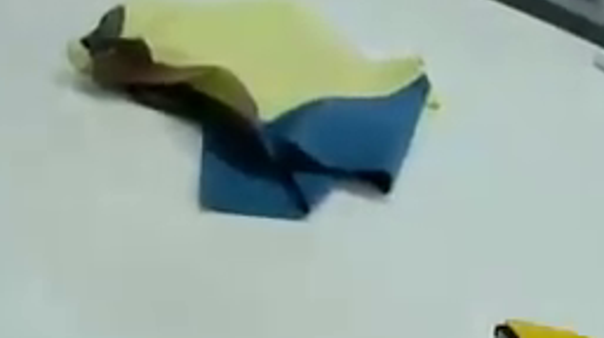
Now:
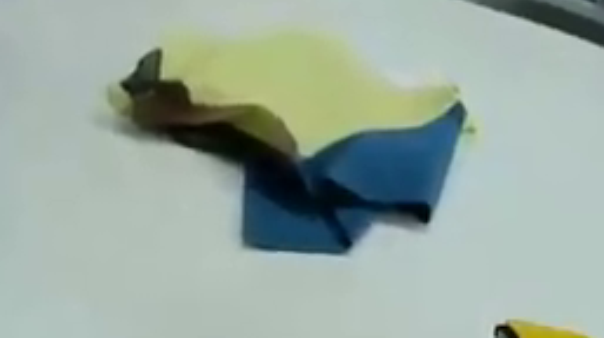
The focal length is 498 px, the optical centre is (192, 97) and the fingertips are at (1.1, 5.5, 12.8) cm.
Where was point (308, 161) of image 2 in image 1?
[269, 125]
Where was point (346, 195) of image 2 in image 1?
[306, 161]
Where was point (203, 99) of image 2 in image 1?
[164, 59]
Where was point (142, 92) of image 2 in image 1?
[102, 50]
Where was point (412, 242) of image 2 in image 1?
[372, 212]
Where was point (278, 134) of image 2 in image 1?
[239, 97]
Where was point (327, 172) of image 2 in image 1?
[288, 136]
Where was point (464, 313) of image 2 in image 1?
[429, 289]
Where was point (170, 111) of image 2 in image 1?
[130, 70]
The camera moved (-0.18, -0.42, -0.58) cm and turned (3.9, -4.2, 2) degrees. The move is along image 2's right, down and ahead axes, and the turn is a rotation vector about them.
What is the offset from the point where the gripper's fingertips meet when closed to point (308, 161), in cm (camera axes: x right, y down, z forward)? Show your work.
In image 1: (269, 125)
Lens distortion: small
Without the rotation = (269, 125) rotated by (-3.9, 4.2, -2) degrees = (309, 156)
Shift in y = 156 - 161 = -5 px, too small to triangulate
Depth by eye ≈ 32.6 cm
Right of the camera ≈ 7.8 cm
Down from the camera ≈ 4.3 cm
From the fingertips = (right, down, depth) - fingertips = (7.8, 4.3, 32.6) - (1.1, 5.5, 12.8) = (6.7, -1.2, 19.8) cm
Would closing now pinch that exact spot? no
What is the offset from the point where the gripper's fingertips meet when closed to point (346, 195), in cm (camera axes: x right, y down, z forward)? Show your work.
In image 1: (306, 161)
Lens distortion: small
Without the rotation = (306, 161) rotated by (-3.9, 4.2, -2) degrees = (350, 193)
Shift in x = 350 - 346 = 4 px, too small to triangulate
Depth by eye ≈ 31.1 cm
Right of the camera ≈ 10.1 cm
Down from the camera ≈ 6.5 cm
From the fingertips = (right, down, depth) - fingertips = (10.1, 6.5, 31.1) - (1.1, 5.5, 12.8) = (9.0, 1.0, 18.3) cm
Would closing now pinch that exact spot? no
